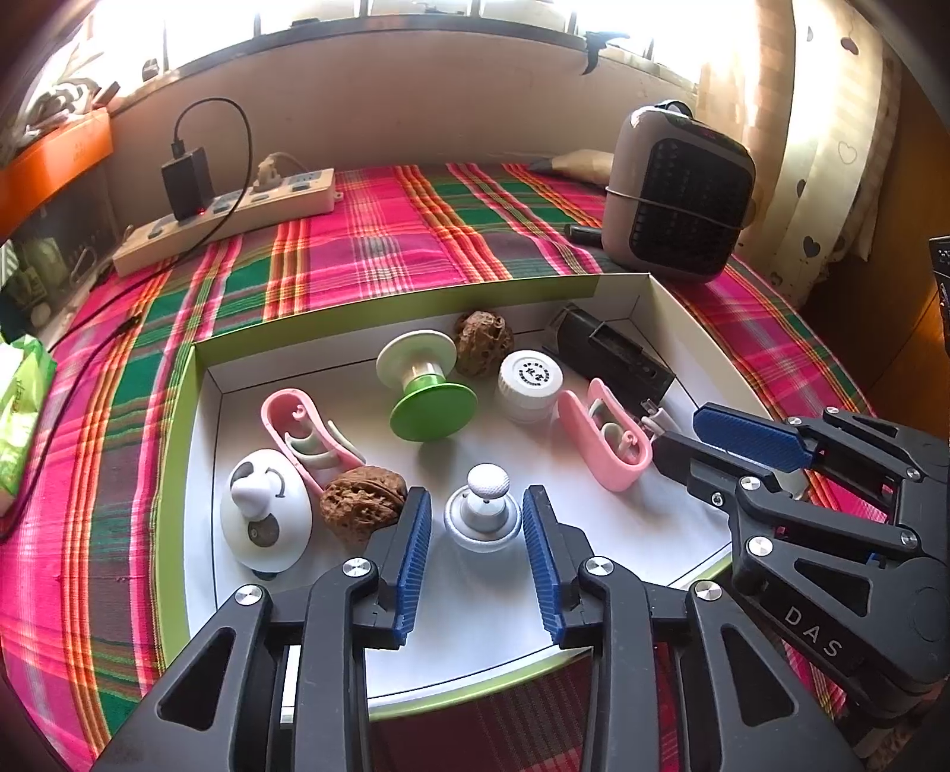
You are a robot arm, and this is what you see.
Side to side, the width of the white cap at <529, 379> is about 1.0 in.
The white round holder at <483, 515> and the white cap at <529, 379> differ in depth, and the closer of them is the white round holder.
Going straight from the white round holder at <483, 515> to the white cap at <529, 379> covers 2.4 in.
